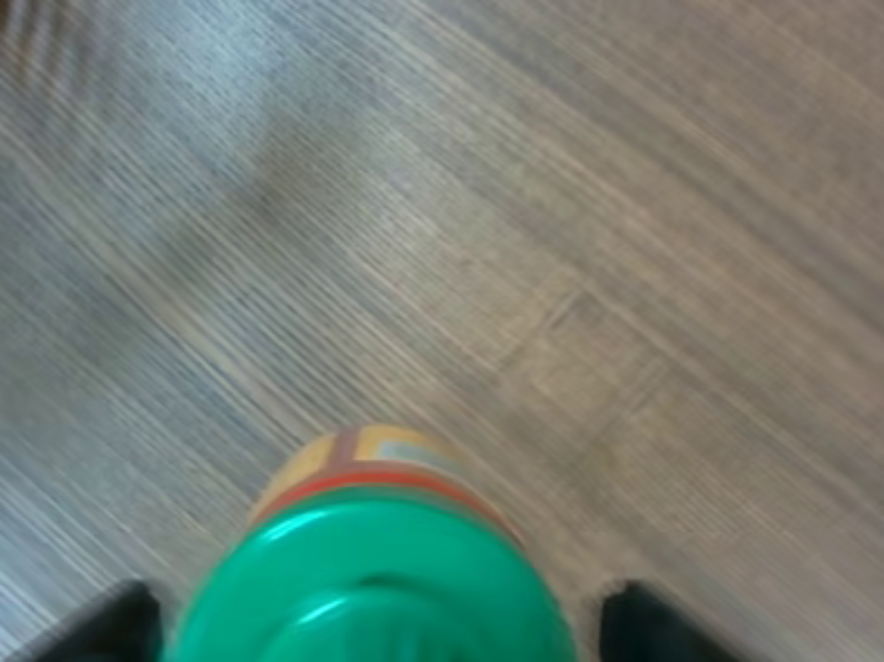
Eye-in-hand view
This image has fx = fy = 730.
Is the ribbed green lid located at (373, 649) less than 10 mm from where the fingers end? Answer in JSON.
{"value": false}
